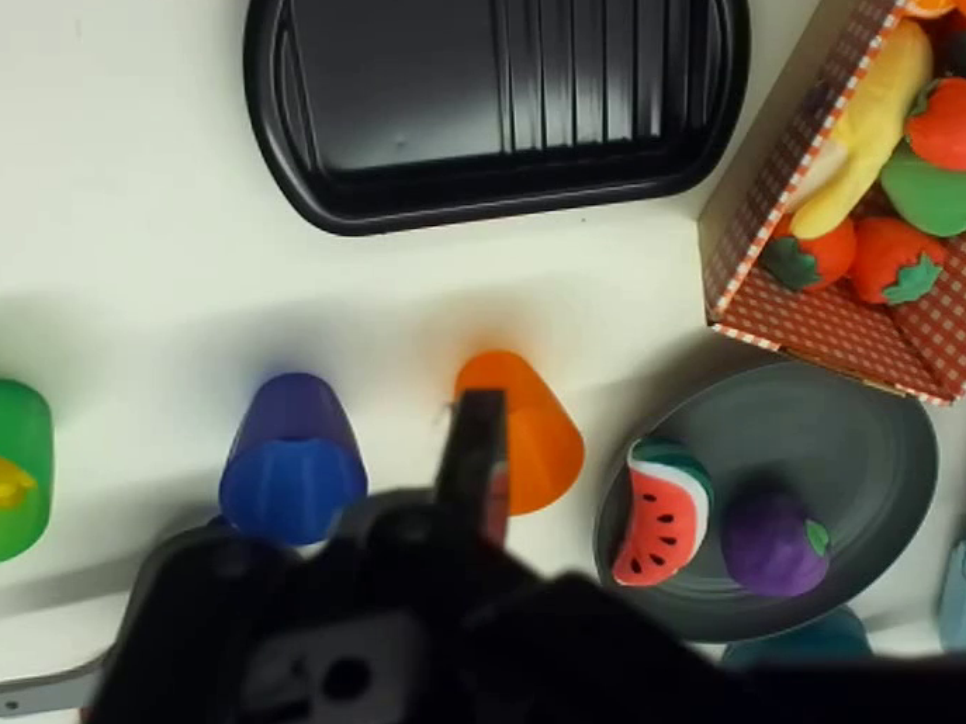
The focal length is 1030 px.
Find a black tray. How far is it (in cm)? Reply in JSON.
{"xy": [499, 66], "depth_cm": 54.7}
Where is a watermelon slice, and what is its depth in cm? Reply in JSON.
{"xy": [668, 481], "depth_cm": 64.3}
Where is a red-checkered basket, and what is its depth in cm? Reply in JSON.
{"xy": [918, 347], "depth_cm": 63.1}
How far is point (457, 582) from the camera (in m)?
0.106
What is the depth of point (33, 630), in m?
0.663
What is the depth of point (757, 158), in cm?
56.8
